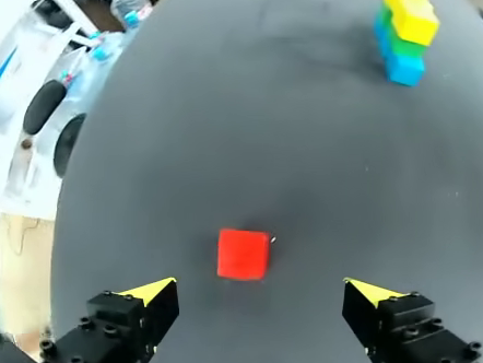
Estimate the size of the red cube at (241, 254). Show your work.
Actual size ≈ 3.4 cm
Edge pixels: (218, 253), (268, 256)
Apparent size = √((268 − 218)² + (256 − 253)²) = 50 px
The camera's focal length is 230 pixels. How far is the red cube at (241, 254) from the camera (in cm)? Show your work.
Depth = focal length × actual size / apparent size = 230 × 3.4 / 50 = 15.6 cm
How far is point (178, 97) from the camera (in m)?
0.216
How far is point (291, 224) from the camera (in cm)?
17.6
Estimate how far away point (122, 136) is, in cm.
21.8
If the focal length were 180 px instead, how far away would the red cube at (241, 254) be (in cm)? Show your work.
Depth = focal length × actual size / apparent size = 180 × 3.4 / 50 = 12.2 cm
